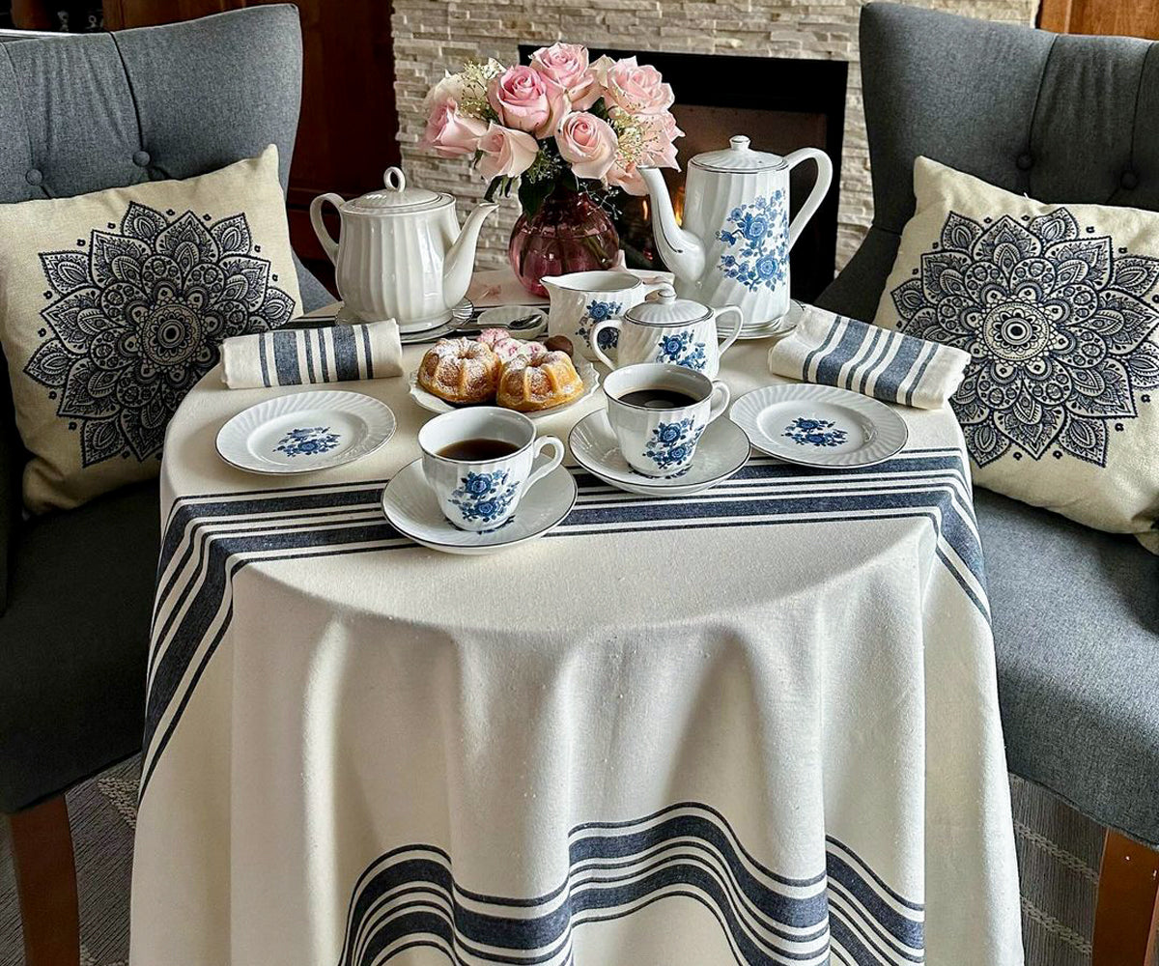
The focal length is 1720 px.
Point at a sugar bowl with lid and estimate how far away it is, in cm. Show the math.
Location: (670, 333)
Edge pixels: (591, 335), (740, 330)
Size in the image = √((740 - 591)² + (335 - 330)²) = 149 px
Real size ≈ 13.2 cm
Distance from the camera = focal length · real size / size in the image = 1720 · 13.2 / 149 = 152.4 cm
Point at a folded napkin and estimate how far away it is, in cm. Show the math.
Location: (868, 360)
Edge pixels: (777, 342), (961, 380)
Size in the image = √((961 - 777)² + (380 - 342)²) = 188 px
Real size ≈ 17.1 cm
Distance from the camera = focal length · real size / size in the image = 1720 · 17.1 / 188 = 156.4 cm
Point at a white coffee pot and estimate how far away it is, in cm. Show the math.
Location: (735, 227)
Edge pixels: (709, 304), (763, 151)
Size in the image = √((763 - 709)² + (304 - 151)²) = 162 px
Real size ≈ 15.8 cm
Distance from the camera = focal length · real size / size in the image = 1720 · 15.8 / 162 = 167.8 cm
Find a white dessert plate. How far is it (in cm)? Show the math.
Location: (445, 406)
Edge pixels: (410, 397), (598, 385)
Size in the image = √((598 - 410)² + (397 - 385)²) = 188 px
Real size ≈ 17.0 cm
Distance from the camera = focal length · real size / size in the image = 1720 · 17.0 / 188 = 155.5 cm
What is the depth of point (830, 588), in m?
1.303
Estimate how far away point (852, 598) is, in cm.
131.6
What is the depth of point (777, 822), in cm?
131.1
